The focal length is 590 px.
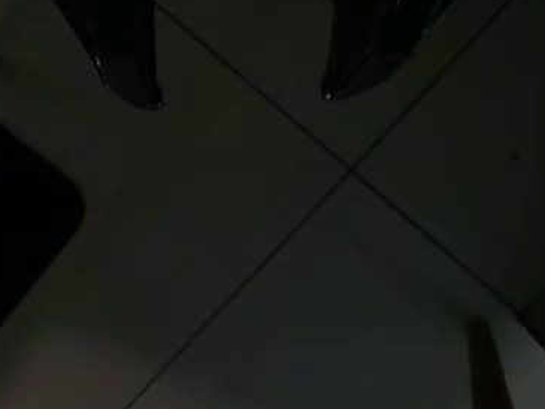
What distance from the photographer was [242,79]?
0.70 meters

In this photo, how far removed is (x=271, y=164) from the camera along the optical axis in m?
0.73

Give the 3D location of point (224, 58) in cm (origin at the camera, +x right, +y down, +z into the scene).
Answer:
(-5.7, -17.2, 69.0)

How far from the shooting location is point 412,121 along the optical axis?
716 millimetres

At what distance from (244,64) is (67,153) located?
0.25 m

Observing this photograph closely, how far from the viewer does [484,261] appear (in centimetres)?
76.6

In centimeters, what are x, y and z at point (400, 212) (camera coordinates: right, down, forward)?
(15.3, 0.8, 74.7)

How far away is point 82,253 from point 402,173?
416mm

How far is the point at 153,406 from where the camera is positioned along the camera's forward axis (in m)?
0.82

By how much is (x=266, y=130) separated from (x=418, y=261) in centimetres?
25.0

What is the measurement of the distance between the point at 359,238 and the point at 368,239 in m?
0.01

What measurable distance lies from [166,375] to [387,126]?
44.0 centimetres

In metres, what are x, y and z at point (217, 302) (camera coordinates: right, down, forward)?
(-0.074, 0.127, 0.782)

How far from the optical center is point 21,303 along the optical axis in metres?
0.78

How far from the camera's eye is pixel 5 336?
2.589 ft

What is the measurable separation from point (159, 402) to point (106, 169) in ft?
1.10

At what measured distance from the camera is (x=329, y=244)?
29.81 inches

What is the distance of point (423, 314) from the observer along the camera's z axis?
785mm
